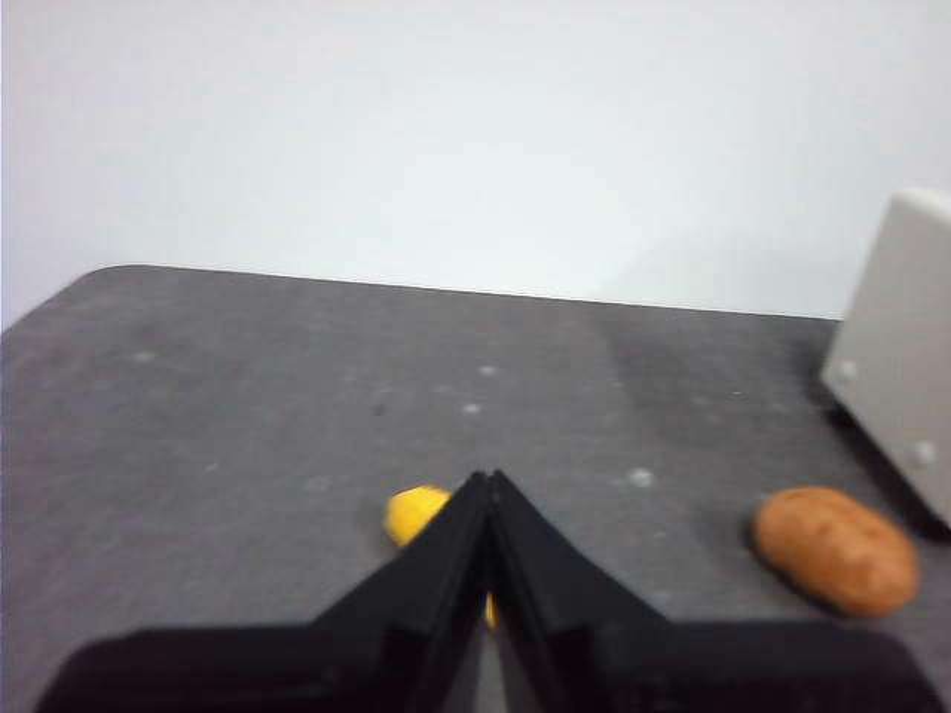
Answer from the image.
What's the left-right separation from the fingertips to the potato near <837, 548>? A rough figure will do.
Should be 20 cm right.
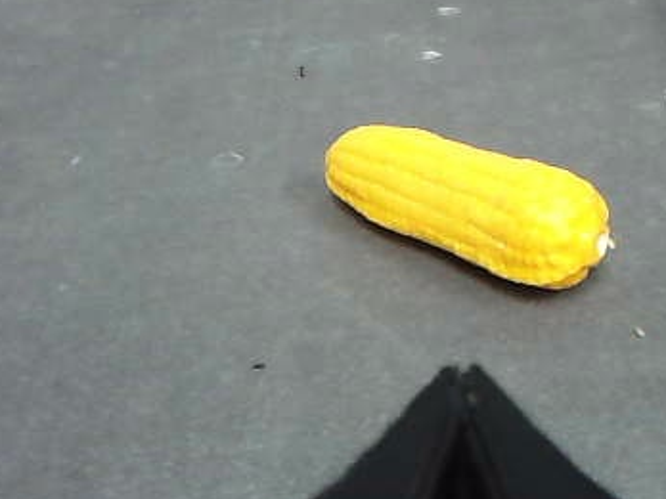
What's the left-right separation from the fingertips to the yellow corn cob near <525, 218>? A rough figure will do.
Should be 2 cm right.
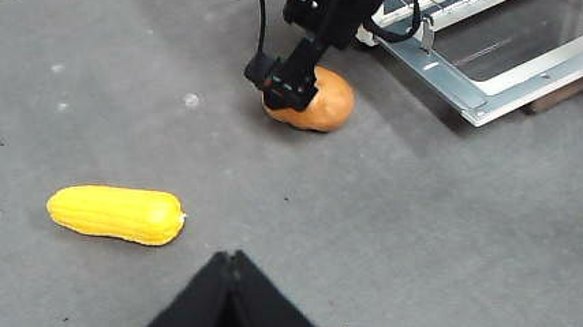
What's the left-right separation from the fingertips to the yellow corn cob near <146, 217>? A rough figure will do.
Should be 7 cm left.
